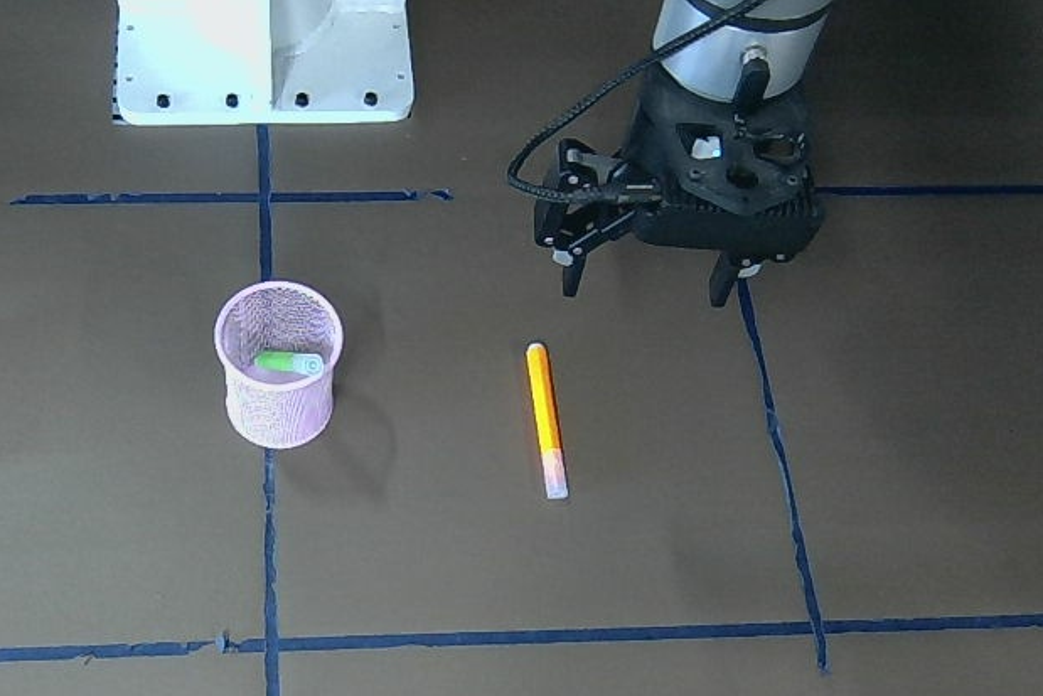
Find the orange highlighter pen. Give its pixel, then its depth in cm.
(550, 428), 91.4 cm
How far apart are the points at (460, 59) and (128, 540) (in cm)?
55.1
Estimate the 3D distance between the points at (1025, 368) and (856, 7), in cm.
40.5
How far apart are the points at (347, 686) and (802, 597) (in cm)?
35.1
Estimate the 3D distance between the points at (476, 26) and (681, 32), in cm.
58.8
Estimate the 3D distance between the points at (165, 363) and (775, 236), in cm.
51.5
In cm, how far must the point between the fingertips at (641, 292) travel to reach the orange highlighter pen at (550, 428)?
20.2
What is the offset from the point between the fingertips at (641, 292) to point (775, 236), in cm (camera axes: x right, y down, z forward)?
1.8, 0.7, -18.1
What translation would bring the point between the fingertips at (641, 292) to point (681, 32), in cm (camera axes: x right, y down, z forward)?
-2.6, -8.9, -18.1
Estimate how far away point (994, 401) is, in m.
0.95
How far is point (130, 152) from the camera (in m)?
1.01
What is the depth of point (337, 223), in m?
0.99
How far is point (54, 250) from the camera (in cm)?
96.5
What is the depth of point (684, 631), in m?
0.85
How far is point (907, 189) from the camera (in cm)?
103.3
